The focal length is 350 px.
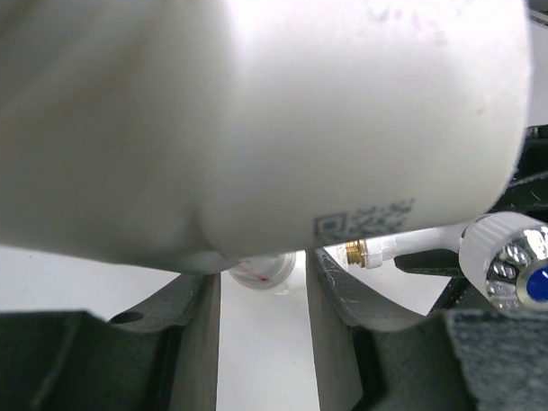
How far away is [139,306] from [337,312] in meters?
0.045

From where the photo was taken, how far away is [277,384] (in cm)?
45.2

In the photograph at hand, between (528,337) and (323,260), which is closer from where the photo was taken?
(528,337)

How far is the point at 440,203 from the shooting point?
0.251ft

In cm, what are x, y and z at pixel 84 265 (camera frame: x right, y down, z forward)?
(-29.1, 9.2, 53.8)

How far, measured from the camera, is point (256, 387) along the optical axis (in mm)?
456

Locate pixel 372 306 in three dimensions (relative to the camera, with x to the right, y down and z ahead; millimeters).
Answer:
(23, 23, 79)

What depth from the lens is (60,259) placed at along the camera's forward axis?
0.548 m

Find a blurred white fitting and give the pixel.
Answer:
[257, 113]

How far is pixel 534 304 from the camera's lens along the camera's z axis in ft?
0.435

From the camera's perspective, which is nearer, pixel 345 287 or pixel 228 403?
pixel 345 287

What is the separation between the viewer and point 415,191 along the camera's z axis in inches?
2.85

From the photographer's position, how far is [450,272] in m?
0.187

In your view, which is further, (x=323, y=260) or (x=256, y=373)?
(x=256, y=373)

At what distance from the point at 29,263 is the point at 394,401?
0.654 m

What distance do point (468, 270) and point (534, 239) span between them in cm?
2.8

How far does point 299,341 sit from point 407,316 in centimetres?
41.8

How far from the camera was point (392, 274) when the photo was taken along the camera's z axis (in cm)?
45.9
